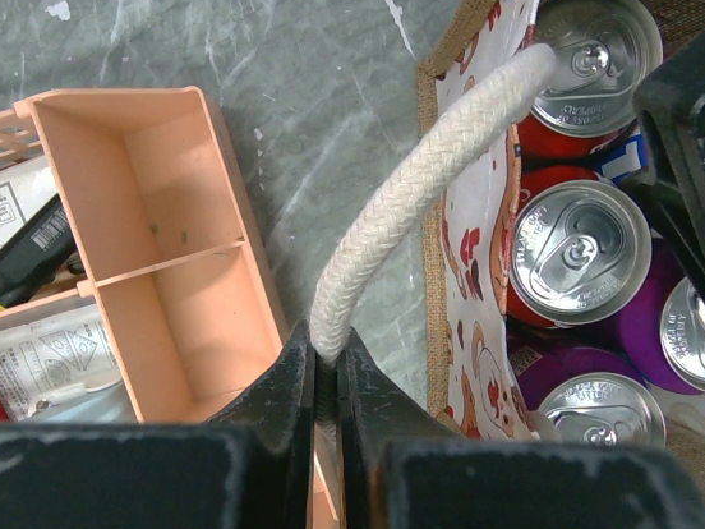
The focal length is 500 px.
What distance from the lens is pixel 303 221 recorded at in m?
0.299

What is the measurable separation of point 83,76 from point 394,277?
21.9cm

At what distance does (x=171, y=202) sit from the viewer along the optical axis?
29.3 cm

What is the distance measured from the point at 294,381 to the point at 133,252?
0.624ft

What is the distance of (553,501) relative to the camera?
0.031 meters

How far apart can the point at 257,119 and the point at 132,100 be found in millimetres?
76

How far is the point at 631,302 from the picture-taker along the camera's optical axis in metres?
0.204

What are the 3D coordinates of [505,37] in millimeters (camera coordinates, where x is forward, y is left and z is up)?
(164, -50, 74)

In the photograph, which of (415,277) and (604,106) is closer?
(604,106)

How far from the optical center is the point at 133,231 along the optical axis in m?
0.265

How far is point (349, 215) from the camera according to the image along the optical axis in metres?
0.299

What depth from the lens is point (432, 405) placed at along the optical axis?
0.306 m

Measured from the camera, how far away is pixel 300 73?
0.292 m

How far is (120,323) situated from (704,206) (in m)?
0.217

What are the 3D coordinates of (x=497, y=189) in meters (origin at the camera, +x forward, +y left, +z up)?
(0.162, -0.046, 0.024)

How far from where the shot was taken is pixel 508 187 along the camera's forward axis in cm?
15.2

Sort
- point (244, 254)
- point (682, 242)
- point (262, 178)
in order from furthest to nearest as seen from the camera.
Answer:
1. point (262, 178)
2. point (244, 254)
3. point (682, 242)

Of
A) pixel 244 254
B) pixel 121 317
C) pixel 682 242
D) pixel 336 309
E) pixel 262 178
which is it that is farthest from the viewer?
pixel 262 178

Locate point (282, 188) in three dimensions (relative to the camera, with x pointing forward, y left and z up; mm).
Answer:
(297, 42, 45)

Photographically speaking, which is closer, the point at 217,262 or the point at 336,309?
the point at 336,309

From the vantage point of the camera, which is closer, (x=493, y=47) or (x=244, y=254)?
(x=493, y=47)

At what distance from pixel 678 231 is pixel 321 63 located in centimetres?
20.5

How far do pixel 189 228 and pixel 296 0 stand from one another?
0.479 ft
